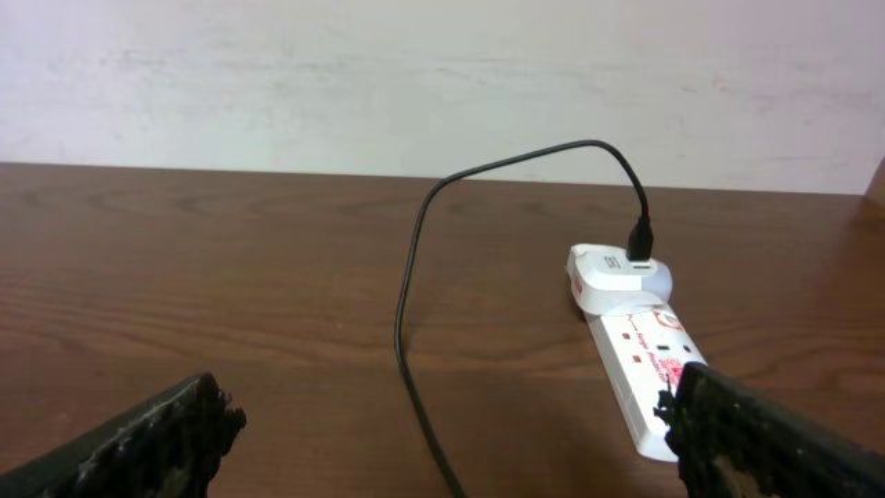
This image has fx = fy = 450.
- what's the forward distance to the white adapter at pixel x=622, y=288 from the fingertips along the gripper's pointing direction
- 21.5 cm
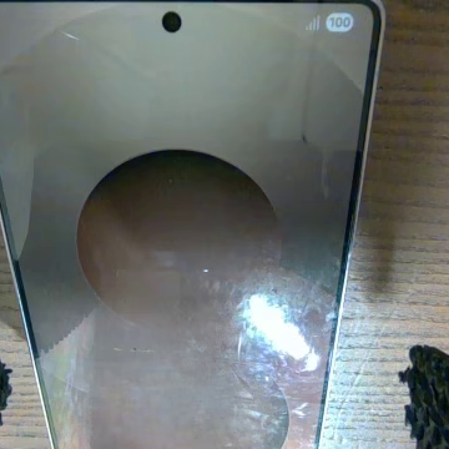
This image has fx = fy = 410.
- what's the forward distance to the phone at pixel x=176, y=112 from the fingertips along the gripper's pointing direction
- 1.3 cm
